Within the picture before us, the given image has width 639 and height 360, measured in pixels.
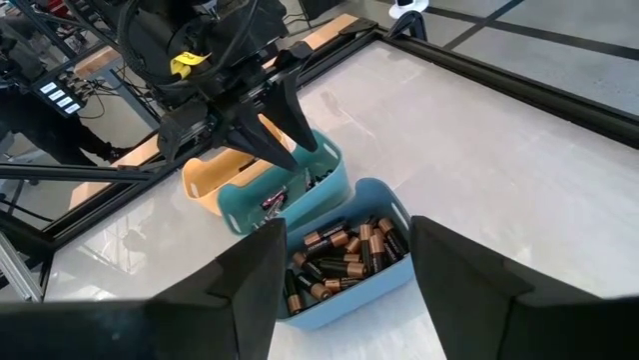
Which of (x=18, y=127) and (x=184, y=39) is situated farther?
(x=18, y=127)

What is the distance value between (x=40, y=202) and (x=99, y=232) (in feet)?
8.999

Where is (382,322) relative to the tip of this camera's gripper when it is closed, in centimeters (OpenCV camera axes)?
(5.1, 11.5, 19.2)

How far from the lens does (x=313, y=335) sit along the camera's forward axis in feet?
1.042

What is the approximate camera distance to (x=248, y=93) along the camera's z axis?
29.9 centimetres

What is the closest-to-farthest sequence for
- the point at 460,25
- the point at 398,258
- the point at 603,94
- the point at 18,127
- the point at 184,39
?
1. the point at 184,39
2. the point at 398,258
3. the point at 603,94
4. the point at 18,127
5. the point at 460,25

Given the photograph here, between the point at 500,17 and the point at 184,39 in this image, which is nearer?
the point at 184,39

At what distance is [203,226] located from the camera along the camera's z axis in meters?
0.481

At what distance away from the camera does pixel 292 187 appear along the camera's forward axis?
44.6cm

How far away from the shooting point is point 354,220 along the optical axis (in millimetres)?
360

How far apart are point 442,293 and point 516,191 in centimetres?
30.3

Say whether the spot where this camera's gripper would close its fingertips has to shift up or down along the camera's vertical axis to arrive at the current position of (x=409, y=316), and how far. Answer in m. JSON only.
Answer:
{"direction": "down", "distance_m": 0.107}

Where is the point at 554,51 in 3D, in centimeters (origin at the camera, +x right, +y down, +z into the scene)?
(114.5, -61.3, 153.9)

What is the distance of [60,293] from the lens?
50.8cm

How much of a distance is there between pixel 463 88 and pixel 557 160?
169mm

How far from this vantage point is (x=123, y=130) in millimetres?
2324

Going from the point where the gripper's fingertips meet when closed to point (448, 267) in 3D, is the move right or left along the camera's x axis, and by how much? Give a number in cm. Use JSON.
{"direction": "right", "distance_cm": 2.2}

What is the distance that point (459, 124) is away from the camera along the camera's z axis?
1.368ft

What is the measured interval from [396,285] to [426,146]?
0.194 m

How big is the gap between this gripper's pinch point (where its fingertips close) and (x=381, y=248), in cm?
22.1

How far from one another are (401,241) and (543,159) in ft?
0.583

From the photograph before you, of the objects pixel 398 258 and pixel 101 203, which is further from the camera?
pixel 101 203

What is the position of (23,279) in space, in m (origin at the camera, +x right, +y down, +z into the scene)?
(-0.466, 0.160, 0.510)

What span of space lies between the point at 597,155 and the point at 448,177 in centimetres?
14.1

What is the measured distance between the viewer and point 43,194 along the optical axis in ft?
8.768

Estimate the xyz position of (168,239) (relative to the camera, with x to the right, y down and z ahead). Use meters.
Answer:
(-0.227, 0.092, 0.493)

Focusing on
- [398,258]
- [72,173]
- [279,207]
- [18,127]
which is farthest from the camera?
[18,127]
